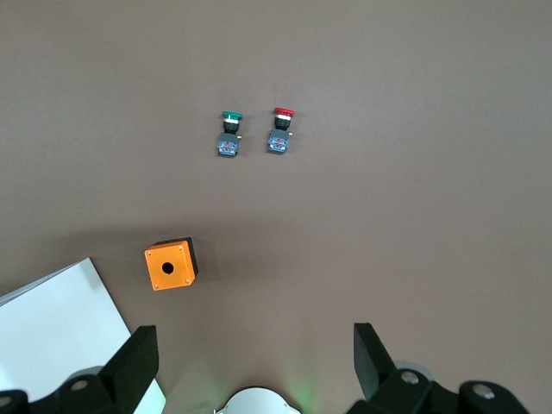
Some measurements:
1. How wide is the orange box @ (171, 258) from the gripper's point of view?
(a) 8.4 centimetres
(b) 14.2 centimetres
a
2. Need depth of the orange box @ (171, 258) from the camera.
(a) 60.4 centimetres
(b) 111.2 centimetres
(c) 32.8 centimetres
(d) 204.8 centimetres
a
